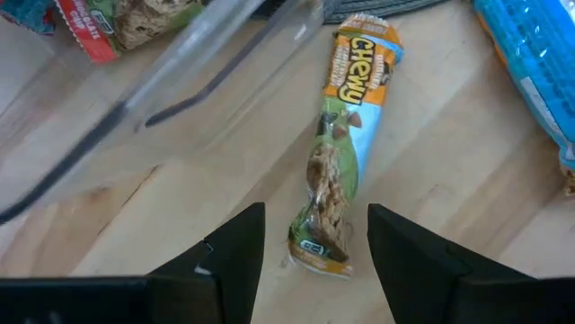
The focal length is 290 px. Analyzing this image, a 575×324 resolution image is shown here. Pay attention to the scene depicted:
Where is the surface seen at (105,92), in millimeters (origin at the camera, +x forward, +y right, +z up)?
(153, -98, 39)

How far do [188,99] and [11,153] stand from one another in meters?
0.10

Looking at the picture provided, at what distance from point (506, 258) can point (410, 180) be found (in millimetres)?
75

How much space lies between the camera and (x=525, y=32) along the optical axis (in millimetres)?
139

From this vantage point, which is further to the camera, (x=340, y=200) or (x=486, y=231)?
(x=486, y=231)

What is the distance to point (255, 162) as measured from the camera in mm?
159

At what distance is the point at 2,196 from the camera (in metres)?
0.15

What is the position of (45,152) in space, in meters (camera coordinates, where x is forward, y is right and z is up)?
(0.154, -0.131, 0.007)

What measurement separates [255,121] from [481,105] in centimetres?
12.6

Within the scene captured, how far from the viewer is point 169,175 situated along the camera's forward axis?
0.16m

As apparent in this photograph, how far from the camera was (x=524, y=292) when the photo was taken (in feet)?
0.14

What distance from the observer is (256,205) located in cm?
10.4

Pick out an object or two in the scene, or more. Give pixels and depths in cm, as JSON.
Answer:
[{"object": "granola bar", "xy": [346, 143], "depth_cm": 13.6}]

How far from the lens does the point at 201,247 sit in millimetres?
71

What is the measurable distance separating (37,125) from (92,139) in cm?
3.0

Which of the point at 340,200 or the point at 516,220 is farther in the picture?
the point at 516,220

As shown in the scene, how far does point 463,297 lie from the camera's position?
5.5cm
